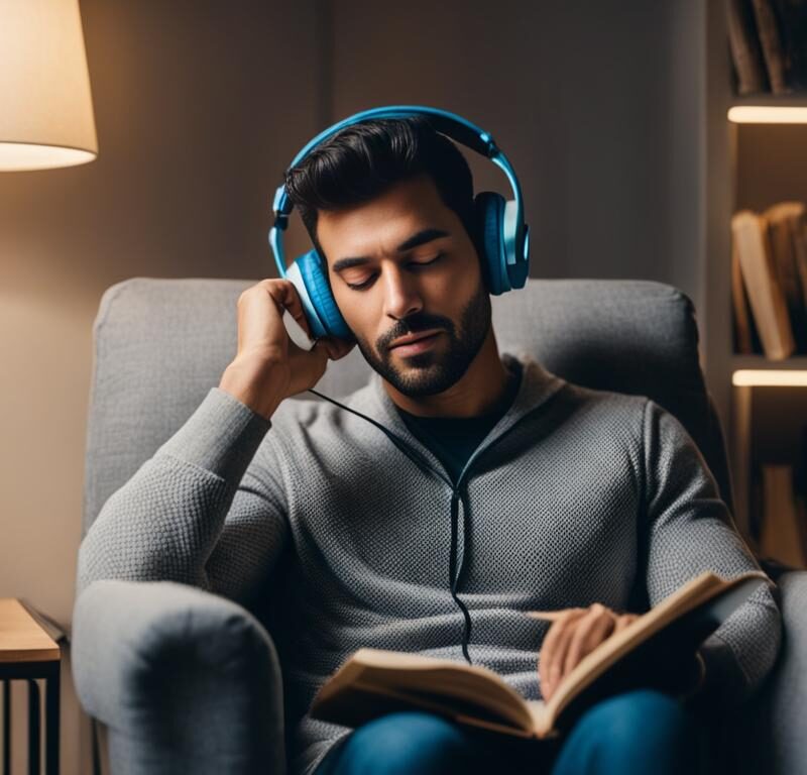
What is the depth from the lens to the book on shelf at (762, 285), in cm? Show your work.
Edge pixels: (740, 211), (779, 360)
True size parallel to the image plane ~ 17.4 cm
Apparent size = sqrt((779 - 740)**2 + (360 - 211)**2) = 154 px
Focal length ~ 1940 px
Depth = focal length * true size / apparent size = 1940 * 17.4 / 154 = 219.2 cm
